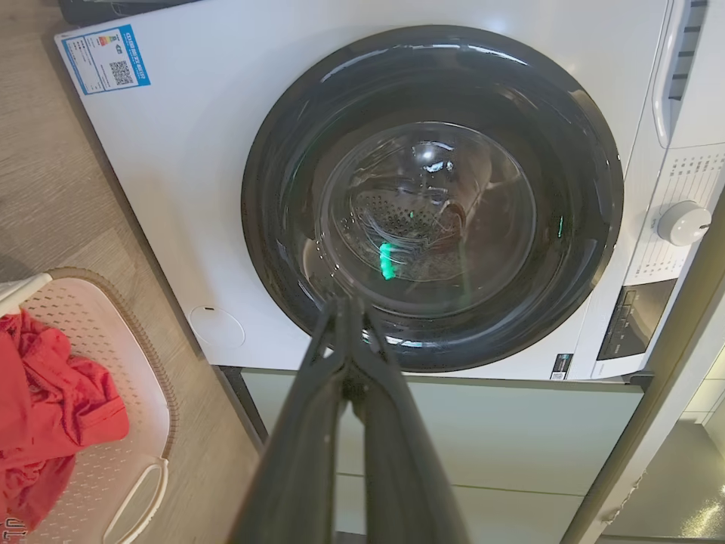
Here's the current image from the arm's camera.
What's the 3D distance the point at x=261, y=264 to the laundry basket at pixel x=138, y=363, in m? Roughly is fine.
I get 0.20 m.
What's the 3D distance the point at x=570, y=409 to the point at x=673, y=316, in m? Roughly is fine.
I get 0.25 m.
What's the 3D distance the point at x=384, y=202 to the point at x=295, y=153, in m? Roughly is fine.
I get 0.14 m.
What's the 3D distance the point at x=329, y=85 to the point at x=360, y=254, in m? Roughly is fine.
I get 0.25 m.
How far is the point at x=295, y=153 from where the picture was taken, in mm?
I'd estimate 447 mm.
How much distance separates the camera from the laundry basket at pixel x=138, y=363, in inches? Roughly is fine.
Roughly 18 in.
